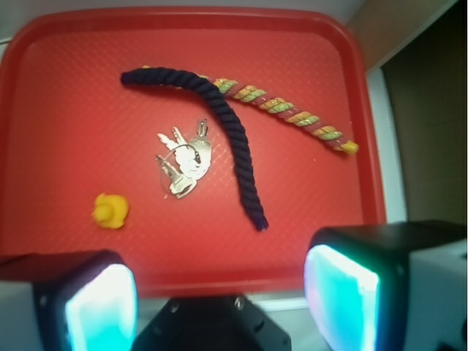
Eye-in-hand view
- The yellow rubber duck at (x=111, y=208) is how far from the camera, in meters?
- It's roughly 0.216 m from the lens.
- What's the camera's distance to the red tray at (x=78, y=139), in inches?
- Somewhere near 9.3 in.
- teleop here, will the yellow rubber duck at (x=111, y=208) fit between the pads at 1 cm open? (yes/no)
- No
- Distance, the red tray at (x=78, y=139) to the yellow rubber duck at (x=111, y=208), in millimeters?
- Close to 82 mm.
